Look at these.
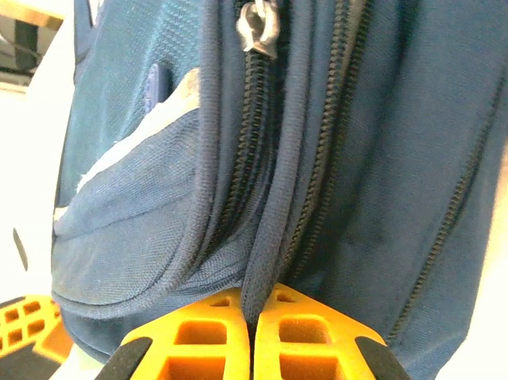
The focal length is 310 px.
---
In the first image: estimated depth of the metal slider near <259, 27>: 7 cm
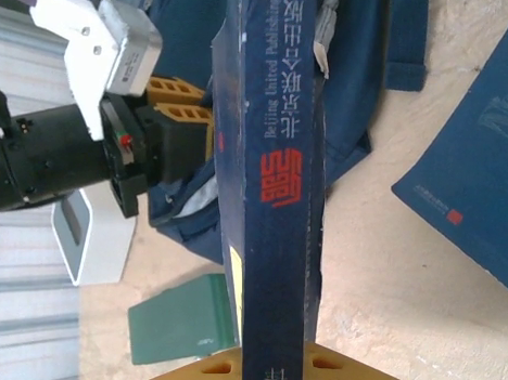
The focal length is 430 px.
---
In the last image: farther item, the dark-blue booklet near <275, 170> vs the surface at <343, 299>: The surface at <343, 299>
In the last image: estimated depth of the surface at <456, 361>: 22 cm
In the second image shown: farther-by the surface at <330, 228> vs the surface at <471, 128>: 9 cm
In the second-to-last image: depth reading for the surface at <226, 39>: 7 cm
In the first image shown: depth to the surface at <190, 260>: 8 cm
